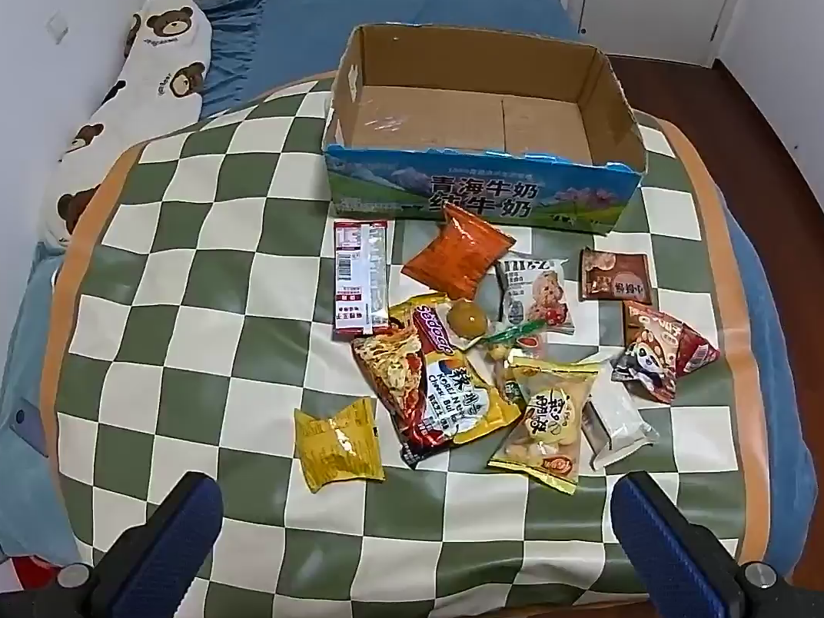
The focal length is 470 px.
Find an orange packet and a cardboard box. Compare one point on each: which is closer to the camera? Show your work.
Orange packet: pixel (453, 264), depth ≈ 40.3 cm
Cardboard box: pixel (517, 128), depth ≈ 46.1 cm
Depths: 40.3 < 46.1
Closer: orange packet
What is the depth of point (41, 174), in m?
0.840
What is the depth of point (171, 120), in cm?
102.1
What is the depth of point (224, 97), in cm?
109.6
